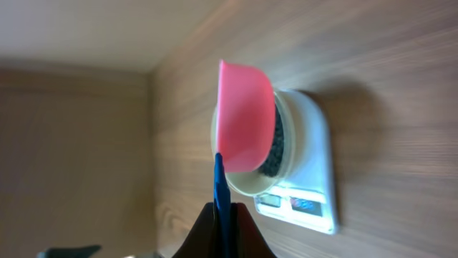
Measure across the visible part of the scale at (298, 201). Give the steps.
Physical size: about 18.1 cm
Edges: (293, 223), (322, 114)
Size in pixels = sqrt((322 - 293)^2 + (223 - 114)^2) = 113 px
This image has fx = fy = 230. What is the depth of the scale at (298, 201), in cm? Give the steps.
Depth = focal length * physical size / size in pixels = 230 * 18.1 / 113 = 36.8 cm
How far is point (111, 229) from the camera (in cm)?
93.0
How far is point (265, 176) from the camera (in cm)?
36.5
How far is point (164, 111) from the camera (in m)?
0.89
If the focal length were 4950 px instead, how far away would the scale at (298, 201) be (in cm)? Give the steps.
Depth = focal length * physical size / size in pixels = 4950 * 18.1 / 113 = 792.9 cm
